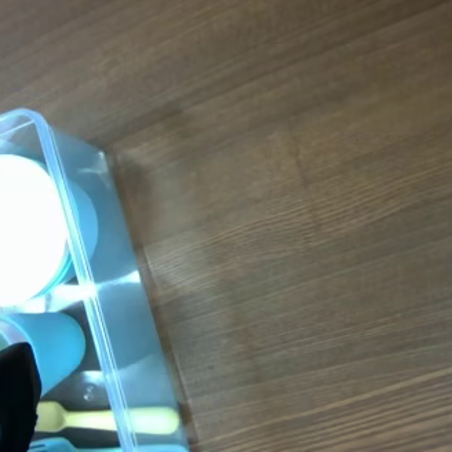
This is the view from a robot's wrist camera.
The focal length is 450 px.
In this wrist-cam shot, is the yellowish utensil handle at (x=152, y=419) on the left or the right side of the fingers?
Left
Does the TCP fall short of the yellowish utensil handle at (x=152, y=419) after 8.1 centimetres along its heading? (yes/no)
Yes
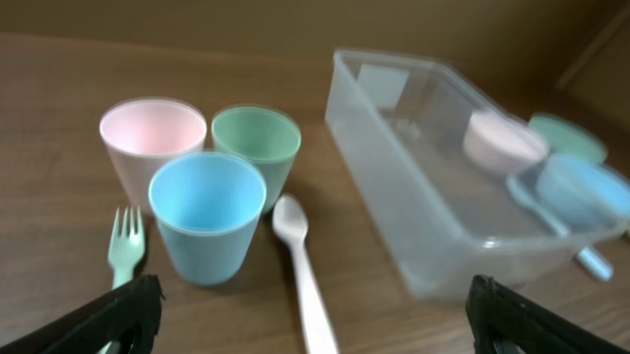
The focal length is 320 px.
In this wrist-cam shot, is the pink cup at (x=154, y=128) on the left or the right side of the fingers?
Left
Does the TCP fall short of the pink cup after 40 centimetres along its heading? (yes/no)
No
